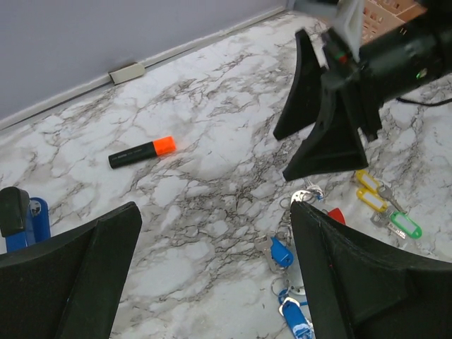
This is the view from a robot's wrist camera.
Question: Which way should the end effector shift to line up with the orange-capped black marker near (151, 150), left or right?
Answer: left

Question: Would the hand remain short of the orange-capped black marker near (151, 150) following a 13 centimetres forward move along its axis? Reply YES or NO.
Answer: YES

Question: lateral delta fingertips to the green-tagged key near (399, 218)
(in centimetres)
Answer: 26.6 centimetres to the right

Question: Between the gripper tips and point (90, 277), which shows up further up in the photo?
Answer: the gripper tips

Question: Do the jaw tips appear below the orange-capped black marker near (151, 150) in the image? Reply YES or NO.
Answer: YES

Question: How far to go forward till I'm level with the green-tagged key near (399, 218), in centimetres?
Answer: 12.9 centimetres

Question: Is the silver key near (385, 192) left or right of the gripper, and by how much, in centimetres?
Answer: 25.7 centimetres to the right

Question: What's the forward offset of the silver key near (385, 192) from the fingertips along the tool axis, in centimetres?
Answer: 17.3 centimetres

